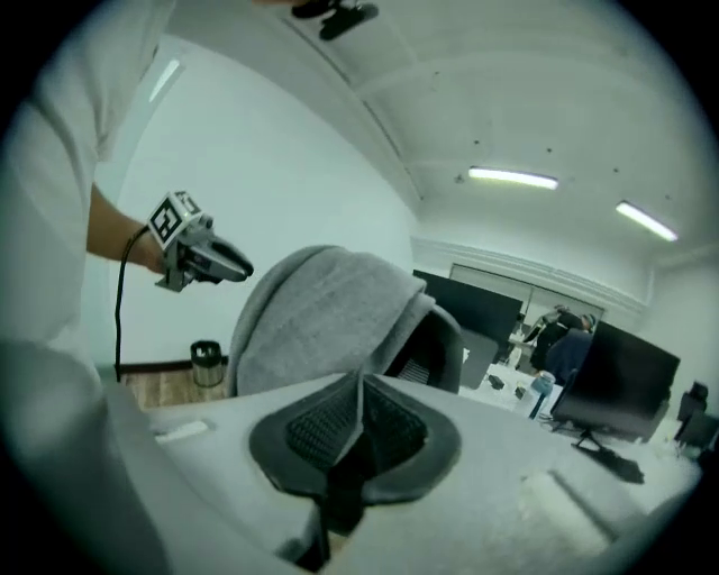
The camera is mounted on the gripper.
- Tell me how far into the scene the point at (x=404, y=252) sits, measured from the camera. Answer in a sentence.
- In camera coordinates, the point at (x=404, y=252) has a depth of 11.6 feet.
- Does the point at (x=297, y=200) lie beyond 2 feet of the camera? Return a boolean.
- True
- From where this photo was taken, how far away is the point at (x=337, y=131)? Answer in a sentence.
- The range from the camera to the point at (x=337, y=131) is 5.4 feet.
